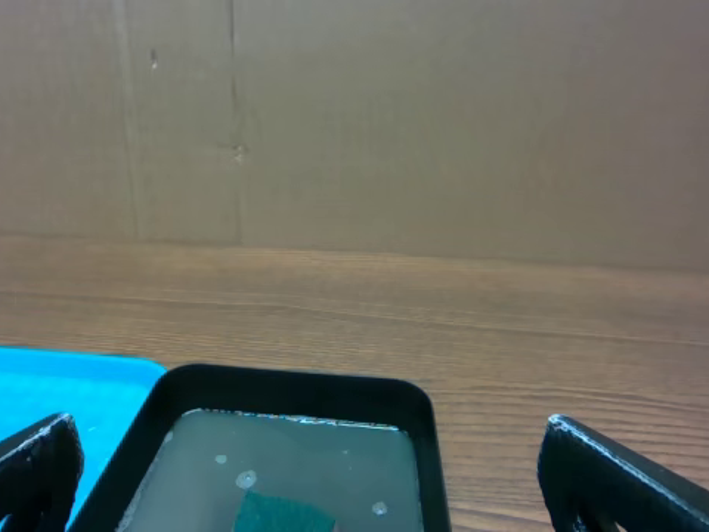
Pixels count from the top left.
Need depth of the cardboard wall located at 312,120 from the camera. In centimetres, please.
I'd estimate 56.7 cm.
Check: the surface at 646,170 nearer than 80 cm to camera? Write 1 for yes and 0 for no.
1
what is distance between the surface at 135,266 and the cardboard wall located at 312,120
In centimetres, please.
Just about 27.8 cm.
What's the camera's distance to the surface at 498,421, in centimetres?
About 36.6 cm from the camera.
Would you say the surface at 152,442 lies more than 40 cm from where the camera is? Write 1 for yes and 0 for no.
0
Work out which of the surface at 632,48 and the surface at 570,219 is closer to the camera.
It's the surface at 632,48.
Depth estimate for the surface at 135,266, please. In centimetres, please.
56.2 cm, roughly.
